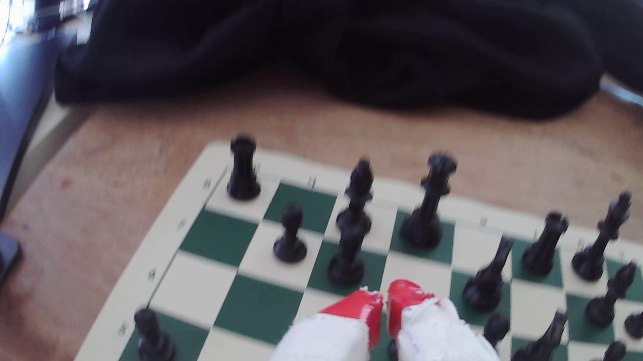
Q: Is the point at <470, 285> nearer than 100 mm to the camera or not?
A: nope
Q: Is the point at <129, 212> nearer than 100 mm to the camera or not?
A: nope
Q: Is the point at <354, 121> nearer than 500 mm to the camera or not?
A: yep
